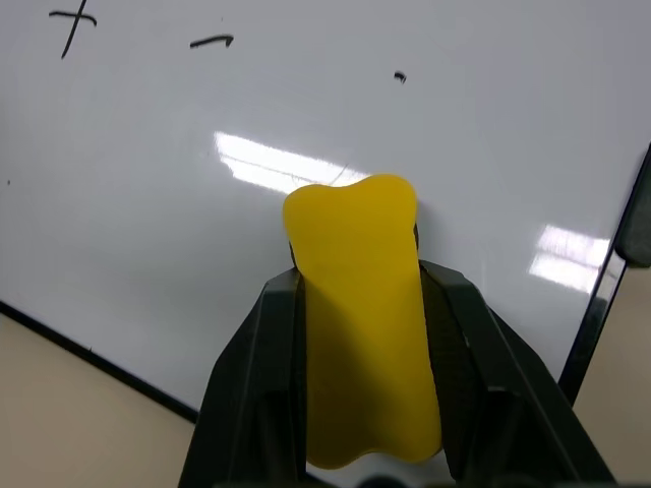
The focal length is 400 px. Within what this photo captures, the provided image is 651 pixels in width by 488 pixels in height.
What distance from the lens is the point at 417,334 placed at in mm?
89

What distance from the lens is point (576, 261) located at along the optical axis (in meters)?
0.110

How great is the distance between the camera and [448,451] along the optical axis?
0.250 ft

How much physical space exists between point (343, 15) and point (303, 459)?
5.21 inches

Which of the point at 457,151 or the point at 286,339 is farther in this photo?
the point at 457,151

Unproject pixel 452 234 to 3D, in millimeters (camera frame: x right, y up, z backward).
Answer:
(39, 2, -120)

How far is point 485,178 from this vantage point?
11.9cm

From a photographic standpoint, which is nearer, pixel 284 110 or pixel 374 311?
pixel 374 311

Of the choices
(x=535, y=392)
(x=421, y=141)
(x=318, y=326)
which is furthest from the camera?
(x=421, y=141)

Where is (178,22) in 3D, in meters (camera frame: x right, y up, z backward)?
(-0.053, 0.083, -0.150)

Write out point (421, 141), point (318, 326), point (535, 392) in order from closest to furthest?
1. point (535, 392)
2. point (318, 326)
3. point (421, 141)

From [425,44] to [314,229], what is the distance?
0.076m

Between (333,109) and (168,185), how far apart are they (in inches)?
2.53

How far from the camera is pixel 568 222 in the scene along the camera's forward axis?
0.111 meters

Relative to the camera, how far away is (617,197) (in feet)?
0.359

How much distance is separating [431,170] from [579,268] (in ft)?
0.162

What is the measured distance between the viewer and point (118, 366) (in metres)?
0.145

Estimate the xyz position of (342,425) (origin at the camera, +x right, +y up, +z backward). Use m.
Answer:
(0.005, -0.039, -0.086)

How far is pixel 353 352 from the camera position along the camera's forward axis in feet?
0.294

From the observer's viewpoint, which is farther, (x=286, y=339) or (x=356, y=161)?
(x=356, y=161)

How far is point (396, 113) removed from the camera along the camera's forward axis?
12.9cm

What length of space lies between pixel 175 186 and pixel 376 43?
0.085m

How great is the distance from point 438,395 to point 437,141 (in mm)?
76
